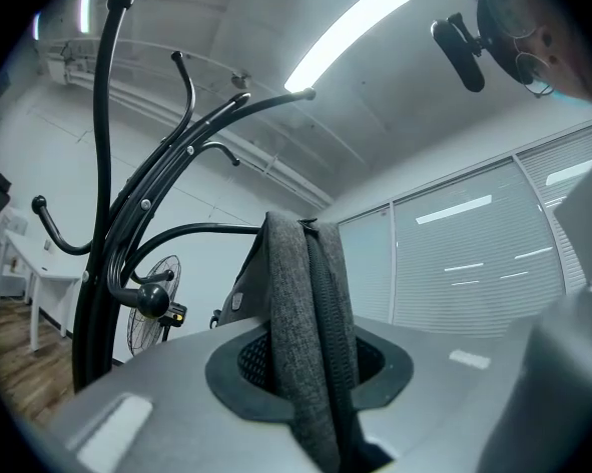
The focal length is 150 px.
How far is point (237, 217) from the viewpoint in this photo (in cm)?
177.1

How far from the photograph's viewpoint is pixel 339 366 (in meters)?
0.065

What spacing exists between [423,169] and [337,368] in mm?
1608

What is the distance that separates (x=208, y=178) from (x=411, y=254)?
2220 mm

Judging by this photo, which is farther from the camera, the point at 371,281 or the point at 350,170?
the point at 350,170

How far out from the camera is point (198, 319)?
4.132 ft

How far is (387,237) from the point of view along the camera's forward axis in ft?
3.710

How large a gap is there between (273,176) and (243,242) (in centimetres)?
86.1

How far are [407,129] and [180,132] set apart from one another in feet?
7.154

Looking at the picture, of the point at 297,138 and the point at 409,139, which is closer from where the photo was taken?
the point at 409,139

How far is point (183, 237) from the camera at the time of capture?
1394 millimetres

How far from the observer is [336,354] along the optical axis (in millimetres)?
68

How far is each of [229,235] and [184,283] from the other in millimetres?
704

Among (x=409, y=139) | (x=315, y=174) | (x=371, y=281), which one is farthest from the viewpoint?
(x=315, y=174)

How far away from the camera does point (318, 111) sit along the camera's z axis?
1.566 meters

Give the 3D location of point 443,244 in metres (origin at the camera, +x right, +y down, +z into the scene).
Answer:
(0.952, 0.047, 0.733)

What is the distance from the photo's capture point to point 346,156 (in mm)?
2093

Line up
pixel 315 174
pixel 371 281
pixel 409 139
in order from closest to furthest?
pixel 371 281 → pixel 409 139 → pixel 315 174

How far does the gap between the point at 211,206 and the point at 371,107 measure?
2264mm

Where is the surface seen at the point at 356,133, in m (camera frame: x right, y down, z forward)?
(0.786, -1.385, 1.703)

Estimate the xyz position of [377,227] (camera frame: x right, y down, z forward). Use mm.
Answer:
(734, -85, 1260)

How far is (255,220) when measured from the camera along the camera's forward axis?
188.1cm

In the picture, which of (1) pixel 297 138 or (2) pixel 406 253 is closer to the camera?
(2) pixel 406 253
